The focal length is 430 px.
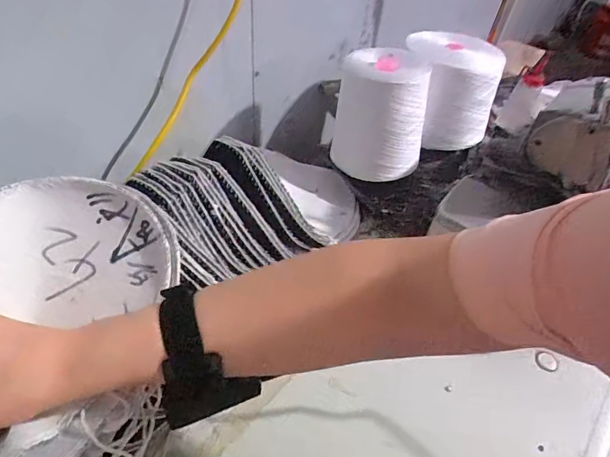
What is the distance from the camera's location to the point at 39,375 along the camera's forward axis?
0.249m

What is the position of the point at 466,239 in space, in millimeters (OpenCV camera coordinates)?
(101, 7, 272)

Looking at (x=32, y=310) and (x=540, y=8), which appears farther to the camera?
(x=540, y=8)

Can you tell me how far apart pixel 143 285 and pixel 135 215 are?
55 millimetres

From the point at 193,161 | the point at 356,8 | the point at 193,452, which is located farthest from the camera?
the point at 356,8

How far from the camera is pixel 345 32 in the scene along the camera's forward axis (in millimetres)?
1202

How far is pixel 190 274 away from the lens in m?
0.425

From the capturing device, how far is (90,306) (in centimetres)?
33.5

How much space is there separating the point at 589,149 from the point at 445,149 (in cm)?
27.4

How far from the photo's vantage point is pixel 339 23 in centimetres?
115.1

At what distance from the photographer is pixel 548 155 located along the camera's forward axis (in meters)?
0.536

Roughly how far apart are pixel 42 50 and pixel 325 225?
458 mm

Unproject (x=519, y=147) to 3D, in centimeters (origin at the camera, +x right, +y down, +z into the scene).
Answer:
(29.9, -11.4, 60.4)

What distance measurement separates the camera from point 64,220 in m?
0.328

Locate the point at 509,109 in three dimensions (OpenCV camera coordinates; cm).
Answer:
(41.2, -24.0, 87.2)

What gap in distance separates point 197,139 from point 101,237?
0.414m

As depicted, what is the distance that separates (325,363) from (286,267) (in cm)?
7.2

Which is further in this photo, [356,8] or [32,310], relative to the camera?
[356,8]

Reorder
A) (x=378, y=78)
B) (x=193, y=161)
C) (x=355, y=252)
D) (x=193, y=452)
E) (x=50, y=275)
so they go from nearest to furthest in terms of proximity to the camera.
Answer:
1. (x=355, y=252)
2. (x=50, y=275)
3. (x=193, y=452)
4. (x=193, y=161)
5. (x=378, y=78)

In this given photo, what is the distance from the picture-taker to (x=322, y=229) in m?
0.617

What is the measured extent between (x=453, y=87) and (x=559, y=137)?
0.652 ft

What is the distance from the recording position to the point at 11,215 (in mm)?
305

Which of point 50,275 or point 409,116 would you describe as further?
point 409,116
